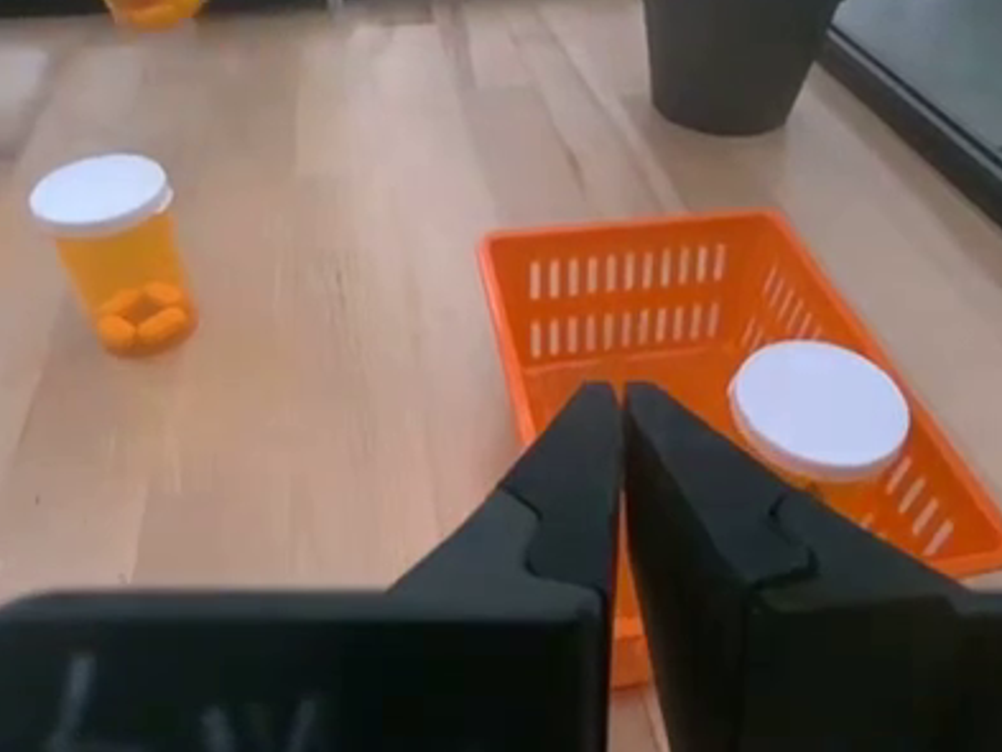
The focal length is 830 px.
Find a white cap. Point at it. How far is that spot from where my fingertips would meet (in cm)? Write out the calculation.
Where the fingertips would meet: pixel (625, 437), depth ~ 10.9 cm
White cap: pixel (819, 409), depth ~ 22.0 cm
Ahead = object depth - fingertip depth = 22.0 - 10.9 = 11.1 cm
Right of the fingertips ~ 6.2 cm
Down from the fingertips ~ 1.1 cm
Straight-line distance = sqrt(ahead**2 + right**2 + down**2) = sqrt(11.1**2 + 6.2**2 + 1.1**2) = 12.8 cm
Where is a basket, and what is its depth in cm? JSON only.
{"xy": [651, 299], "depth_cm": 31.4}
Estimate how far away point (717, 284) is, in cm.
31.6
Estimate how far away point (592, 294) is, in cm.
30.8
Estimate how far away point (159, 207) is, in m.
0.299
